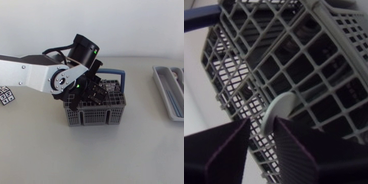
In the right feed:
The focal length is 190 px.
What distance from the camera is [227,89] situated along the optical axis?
17.8 cm

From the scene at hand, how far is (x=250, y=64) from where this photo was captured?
0.455ft

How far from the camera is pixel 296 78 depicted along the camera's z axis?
12.5cm

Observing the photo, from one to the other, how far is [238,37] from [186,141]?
0.341ft

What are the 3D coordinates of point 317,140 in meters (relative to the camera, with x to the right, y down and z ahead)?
(0.015, 0.017, 0.063)

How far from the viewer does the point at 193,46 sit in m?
0.48

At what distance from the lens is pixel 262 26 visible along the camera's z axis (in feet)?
0.44

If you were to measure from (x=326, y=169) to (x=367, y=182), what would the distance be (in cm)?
1.4

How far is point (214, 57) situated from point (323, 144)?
0.15m

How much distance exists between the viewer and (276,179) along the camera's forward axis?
17.3 centimetres

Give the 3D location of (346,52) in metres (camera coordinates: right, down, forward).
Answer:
(0.041, -0.022, 0.100)

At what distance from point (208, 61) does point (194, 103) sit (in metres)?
0.49

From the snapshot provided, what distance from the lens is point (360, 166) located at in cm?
4.0

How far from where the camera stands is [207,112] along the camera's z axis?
1.820 ft

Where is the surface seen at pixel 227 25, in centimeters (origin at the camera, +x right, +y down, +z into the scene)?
(-4.1, -5.6, 14.6)

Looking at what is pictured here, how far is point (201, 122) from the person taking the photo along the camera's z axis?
60.6cm
